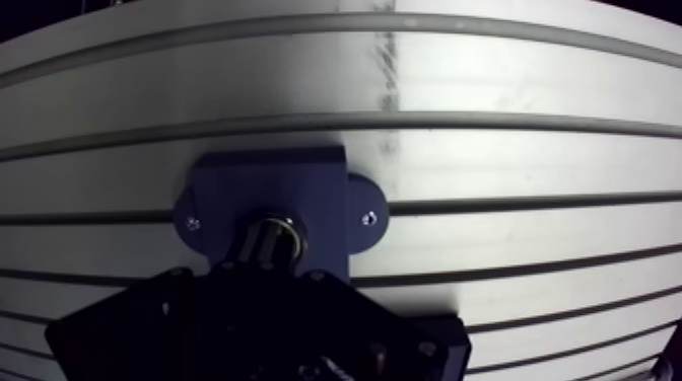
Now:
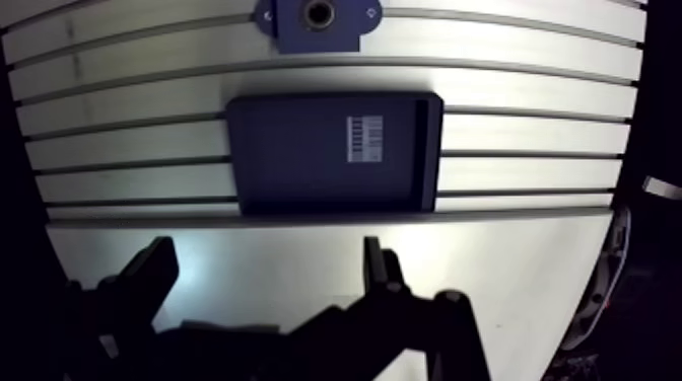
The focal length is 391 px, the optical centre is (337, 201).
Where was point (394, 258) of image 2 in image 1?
moved
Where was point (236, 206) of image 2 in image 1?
out of view
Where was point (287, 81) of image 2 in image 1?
hidden
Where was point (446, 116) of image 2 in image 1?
[470, 335]
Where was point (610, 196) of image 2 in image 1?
[654, 360]
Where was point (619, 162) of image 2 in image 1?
[672, 328]
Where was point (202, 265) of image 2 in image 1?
out of view
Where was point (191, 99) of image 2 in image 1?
hidden
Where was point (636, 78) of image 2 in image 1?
out of view
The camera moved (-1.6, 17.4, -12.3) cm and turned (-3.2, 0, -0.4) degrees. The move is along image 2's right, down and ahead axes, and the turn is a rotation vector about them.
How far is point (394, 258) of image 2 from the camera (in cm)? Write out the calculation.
Match in image 1: it moved, so can't triangulate
Depth by eye: about 15.0 cm
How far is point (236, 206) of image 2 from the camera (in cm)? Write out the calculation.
Match in image 1: out of view, so can't triangulate
Depth by eye: about 44.1 cm
